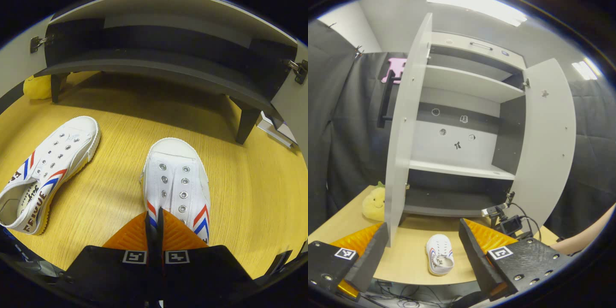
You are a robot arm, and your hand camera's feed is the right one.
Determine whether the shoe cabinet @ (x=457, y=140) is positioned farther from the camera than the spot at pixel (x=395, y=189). yes
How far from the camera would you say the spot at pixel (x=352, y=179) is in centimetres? 66.3 cm
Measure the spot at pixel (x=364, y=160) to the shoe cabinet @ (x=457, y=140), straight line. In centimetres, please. 58.6 cm
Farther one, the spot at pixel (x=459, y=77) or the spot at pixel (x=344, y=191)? the spot at pixel (x=344, y=191)
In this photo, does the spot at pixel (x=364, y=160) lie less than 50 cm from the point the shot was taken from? no
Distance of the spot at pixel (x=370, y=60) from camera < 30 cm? no
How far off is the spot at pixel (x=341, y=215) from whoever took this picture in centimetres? 37.2 cm
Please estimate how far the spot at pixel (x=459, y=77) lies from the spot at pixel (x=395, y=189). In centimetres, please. 57.2 cm
